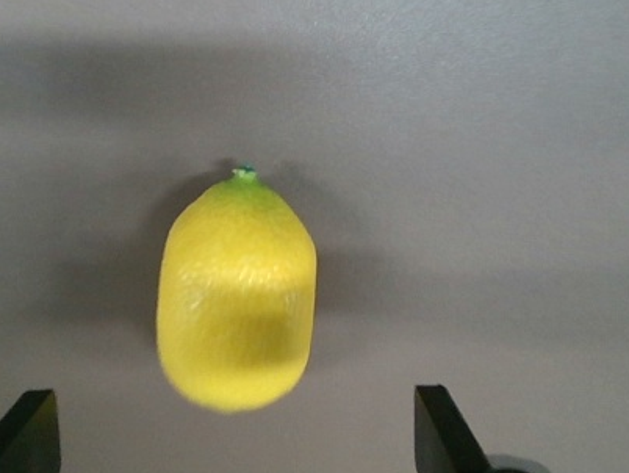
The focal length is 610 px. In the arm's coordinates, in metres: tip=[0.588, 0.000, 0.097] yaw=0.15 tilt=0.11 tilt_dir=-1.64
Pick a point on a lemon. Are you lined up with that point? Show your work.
Lemon: at (237, 274)
Where the gripper would land: (247, 322)
Gap right in the picture ≈ -0.004 m
Gap up in the picture ≈ 0.017 m
Picture right, in the arm's axes = (cos(yaw), sin(yaw)) = (cos(0.15), sin(0.15)) = (0.989, 0.149)
Picture up, in the arm's axes = (-sin(yaw), cos(yaw)) = (-0.149, 0.989)
Move = gap right × picture right + gap up × picture up = -0.004 × (0.989, 0.149) + 0.017 × (-0.149, 0.989) = (-0.006, 0.016) m
Goal = tip + move = (0.588, 0.000) + (-0.006, 0.016) = (0.582, 0.016) m
Distance to move = √((-0.006)² + 0.016²) = 0.017 m
Lined up (within 0.02 m)? 0.017 < 0.02, so yes
